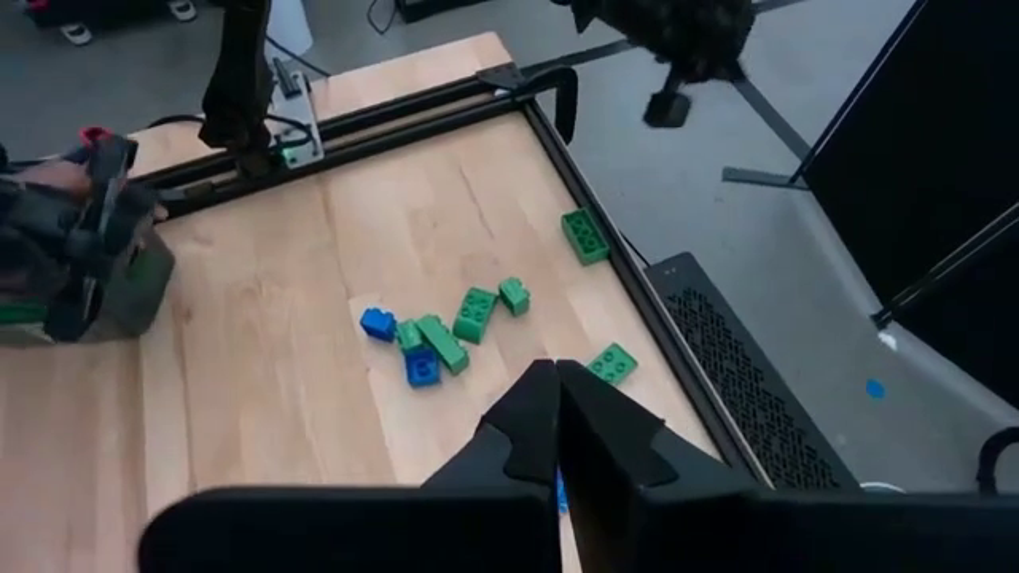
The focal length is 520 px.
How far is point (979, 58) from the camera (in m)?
1.068
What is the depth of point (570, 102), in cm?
76.1
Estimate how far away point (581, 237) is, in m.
0.610
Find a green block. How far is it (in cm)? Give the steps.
Position in the image: (451, 352)
Opposite edges: (422, 316), (464, 369)
Span in pixels = sqrt((464 - 422)^2 + (369 - 316)^2) = 68 px
Real span: about 7.1 cm
Distance = focal length * real span / span in pixels = 520 * 7.1 / 68 = 54.3 cm
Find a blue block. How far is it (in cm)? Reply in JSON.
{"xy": [376, 319], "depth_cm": 55.4}
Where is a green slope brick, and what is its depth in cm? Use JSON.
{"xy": [581, 231], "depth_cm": 61.5}
